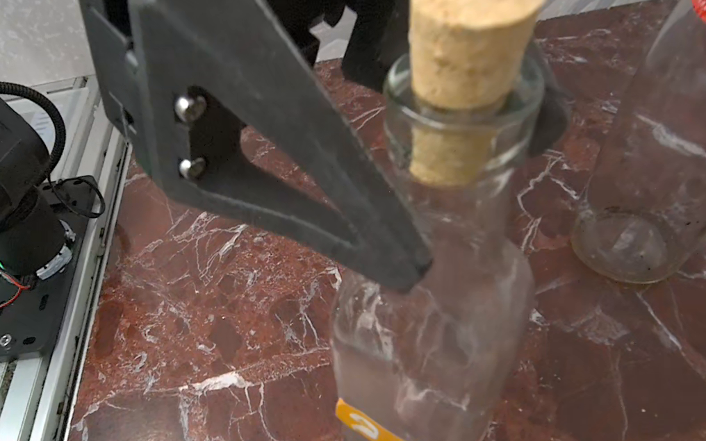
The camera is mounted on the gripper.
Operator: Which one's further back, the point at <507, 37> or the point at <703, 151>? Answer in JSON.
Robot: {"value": "point at <703, 151>"}
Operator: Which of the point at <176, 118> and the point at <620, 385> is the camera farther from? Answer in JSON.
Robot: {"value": "point at <620, 385>"}
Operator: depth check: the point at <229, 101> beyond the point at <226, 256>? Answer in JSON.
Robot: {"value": false}
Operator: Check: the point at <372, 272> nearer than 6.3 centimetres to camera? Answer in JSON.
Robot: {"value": false}
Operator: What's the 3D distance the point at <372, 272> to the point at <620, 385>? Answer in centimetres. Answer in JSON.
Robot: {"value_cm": 28.8}
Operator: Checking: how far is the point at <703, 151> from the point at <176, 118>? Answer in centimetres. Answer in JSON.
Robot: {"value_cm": 30.0}
